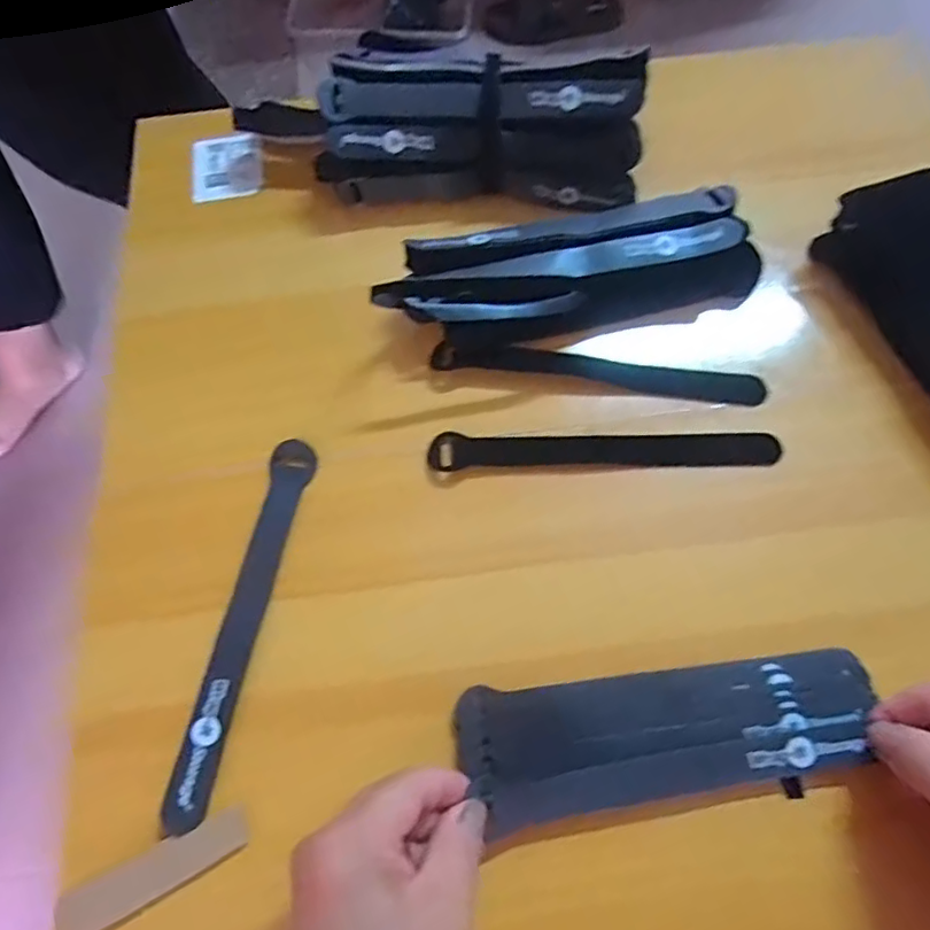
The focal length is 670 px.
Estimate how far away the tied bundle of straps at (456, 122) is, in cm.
43.7
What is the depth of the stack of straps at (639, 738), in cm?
31.9
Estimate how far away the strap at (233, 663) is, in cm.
34.3
